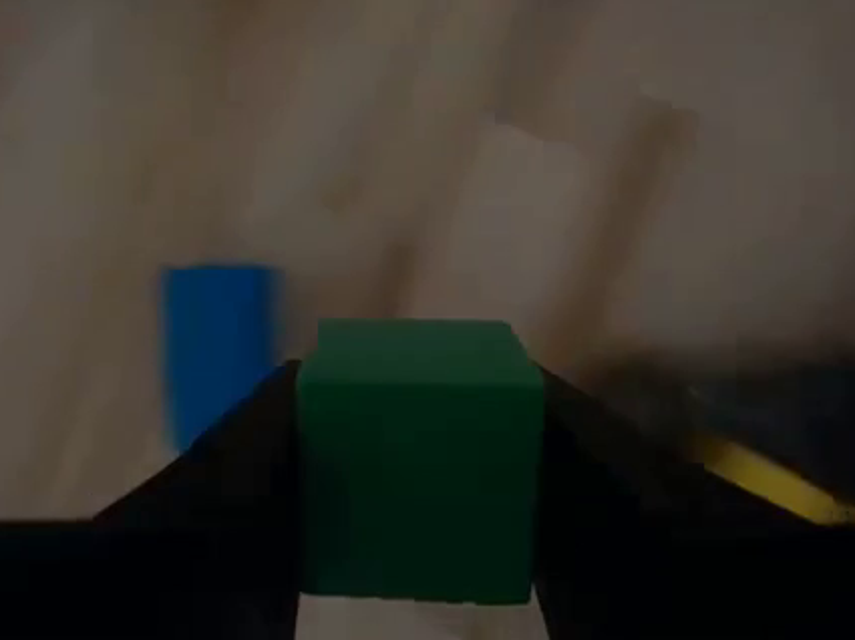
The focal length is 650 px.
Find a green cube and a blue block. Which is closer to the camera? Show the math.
Green cube: pixel (421, 453), depth ≈ 7.9 cm
Blue block: pixel (216, 349), depth ≈ 20.6 cm
Depths: 7.9 < 20.6
Closer to the camera: green cube
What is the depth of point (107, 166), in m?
0.232
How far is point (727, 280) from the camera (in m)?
0.224
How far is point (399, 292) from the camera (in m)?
0.230
